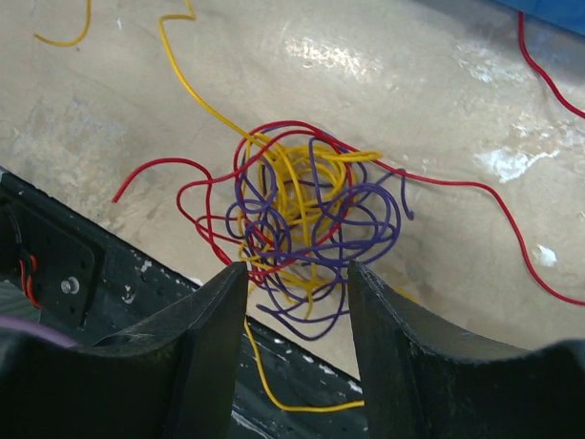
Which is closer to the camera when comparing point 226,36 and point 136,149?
point 226,36

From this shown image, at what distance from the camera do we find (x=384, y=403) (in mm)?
85

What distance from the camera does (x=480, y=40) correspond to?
17.5cm

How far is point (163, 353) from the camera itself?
0.061 m

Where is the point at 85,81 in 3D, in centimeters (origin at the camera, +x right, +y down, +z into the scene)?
(-15.2, -10.1, 27.7)

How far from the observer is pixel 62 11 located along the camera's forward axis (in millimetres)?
280

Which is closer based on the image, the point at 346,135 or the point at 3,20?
the point at 346,135

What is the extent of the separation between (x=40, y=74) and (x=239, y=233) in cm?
21.2

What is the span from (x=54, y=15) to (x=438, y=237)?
1.029 ft

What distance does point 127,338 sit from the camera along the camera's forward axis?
0.074 metres

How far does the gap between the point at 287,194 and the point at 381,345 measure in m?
0.123

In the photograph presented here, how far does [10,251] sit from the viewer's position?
0.293 meters

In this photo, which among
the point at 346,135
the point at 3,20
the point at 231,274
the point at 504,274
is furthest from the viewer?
the point at 3,20

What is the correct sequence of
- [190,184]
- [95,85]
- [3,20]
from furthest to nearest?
1. [3,20]
2. [95,85]
3. [190,184]

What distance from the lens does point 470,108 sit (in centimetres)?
17.9

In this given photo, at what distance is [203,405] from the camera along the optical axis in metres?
0.083

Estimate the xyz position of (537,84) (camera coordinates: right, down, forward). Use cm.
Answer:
(11.1, -6.1, 16.7)

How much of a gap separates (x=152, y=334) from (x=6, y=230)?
0.288 m

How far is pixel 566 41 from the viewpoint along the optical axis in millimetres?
161

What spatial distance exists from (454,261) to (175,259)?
0.586 feet

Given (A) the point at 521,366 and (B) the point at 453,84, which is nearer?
(A) the point at 521,366

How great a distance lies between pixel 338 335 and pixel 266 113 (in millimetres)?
137

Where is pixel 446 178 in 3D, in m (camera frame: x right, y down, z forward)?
(0.077, -0.020, 0.186)
